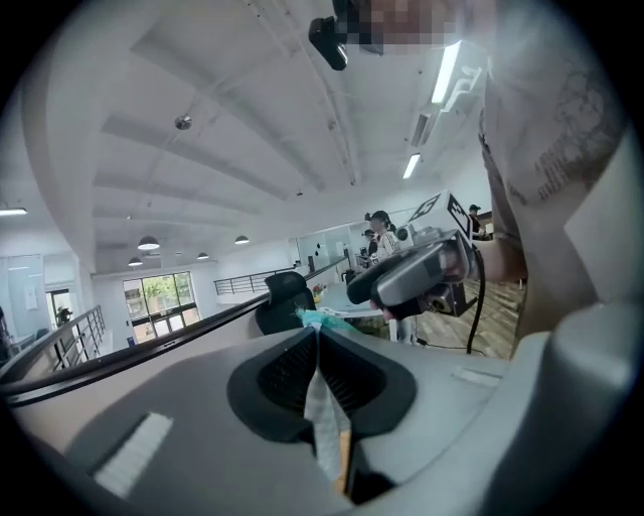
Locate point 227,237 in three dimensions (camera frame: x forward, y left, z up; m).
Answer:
(5.880, 3.835, 0.757)

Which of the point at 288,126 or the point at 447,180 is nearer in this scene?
the point at 288,126

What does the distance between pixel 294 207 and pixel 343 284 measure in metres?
4.106

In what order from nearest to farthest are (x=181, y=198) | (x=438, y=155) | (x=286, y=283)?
1. (x=286, y=283)
2. (x=438, y=155)
3. (x=181, y=198)

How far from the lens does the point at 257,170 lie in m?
3.723

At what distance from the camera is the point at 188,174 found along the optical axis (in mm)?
2892

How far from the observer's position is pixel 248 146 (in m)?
2.723

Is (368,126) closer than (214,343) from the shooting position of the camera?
No

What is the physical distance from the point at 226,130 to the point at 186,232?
481.8 cm

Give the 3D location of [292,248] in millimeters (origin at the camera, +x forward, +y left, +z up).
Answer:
(5326, 923, 240)

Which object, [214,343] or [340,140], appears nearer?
[214,343]

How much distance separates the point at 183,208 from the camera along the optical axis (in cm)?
397.4

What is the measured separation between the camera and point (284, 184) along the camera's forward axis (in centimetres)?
475.3

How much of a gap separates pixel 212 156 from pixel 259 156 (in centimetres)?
109.8

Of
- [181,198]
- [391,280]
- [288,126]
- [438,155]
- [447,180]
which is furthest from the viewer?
[447,180]

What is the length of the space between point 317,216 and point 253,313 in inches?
191.69

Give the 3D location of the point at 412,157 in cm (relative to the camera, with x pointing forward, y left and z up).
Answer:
(321.6, -246.3, 256.4)

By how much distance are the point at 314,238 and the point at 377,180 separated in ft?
10.026

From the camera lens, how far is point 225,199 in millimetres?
4569

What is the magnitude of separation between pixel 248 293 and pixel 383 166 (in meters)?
6.319

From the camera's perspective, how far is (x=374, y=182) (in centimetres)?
487.0

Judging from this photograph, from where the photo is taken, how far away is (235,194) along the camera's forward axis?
4464 mm

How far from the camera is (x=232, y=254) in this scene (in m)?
5.787
